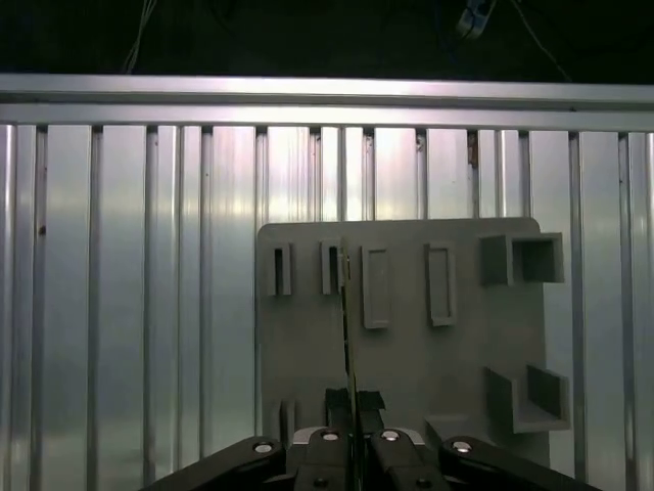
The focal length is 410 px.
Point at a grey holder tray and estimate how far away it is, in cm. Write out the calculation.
Location: (448, 329)
Edge pixels: (258, 347), (544, 340)
Span in the image = sqrt((544 - 258)^2 + (347 - 340)^2) = 286 px
Actual span ≈ 20.7 cm
Depth = focal length * actual span / span in the image = 410 * 20.7 / 286 = 29.7 cm
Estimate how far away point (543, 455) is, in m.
0.291
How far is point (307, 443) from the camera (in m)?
0.110
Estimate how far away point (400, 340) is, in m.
0.288
